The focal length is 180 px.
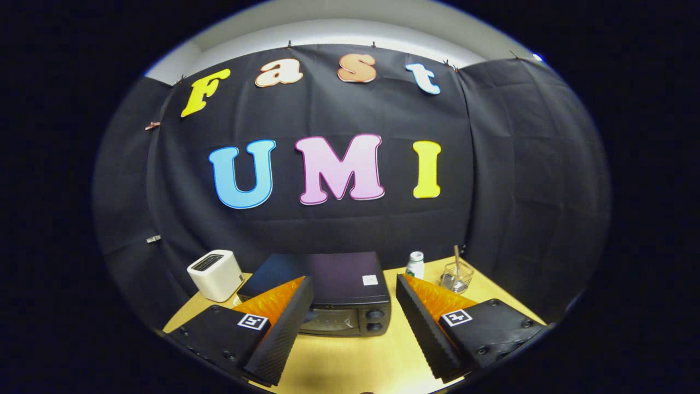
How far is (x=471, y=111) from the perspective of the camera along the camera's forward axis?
32.68 inches

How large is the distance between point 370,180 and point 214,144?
0.806m

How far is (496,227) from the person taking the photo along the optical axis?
0.791 meters

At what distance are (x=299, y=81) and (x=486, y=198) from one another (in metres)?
1.256

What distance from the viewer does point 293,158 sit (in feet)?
2.372

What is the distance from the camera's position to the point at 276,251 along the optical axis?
30.19 inches

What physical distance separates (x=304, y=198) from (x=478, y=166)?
996mm

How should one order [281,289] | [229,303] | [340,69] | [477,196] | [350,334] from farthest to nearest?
[477,196] > [340,69] > [229,303] > [350,334] > [281,289]

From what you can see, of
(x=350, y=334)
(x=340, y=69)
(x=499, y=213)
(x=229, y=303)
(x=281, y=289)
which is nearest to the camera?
(x=281, y=289)

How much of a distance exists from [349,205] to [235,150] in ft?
2.024

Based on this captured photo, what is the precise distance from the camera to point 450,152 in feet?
2.835

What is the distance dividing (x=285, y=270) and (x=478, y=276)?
2.085 ft

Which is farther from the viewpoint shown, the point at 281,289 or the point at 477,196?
the point at 477,196

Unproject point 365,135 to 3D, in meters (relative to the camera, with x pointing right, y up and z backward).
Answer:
(0.049, 0.357, -0.766)

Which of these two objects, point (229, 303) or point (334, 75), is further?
point (334, 75)

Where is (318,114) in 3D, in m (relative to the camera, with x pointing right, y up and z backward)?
(-0.165, 0.471, -0.712)

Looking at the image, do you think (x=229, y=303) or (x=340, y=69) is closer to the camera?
(x=229, y=303)

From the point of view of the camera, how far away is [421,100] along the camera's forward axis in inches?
31.35

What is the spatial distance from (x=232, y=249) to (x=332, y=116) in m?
0.878

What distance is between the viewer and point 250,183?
0.699m

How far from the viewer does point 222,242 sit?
0.699 metres

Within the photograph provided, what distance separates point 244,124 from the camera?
646 millimetres

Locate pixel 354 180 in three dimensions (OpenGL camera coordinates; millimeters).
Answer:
(-3, 118, -787)
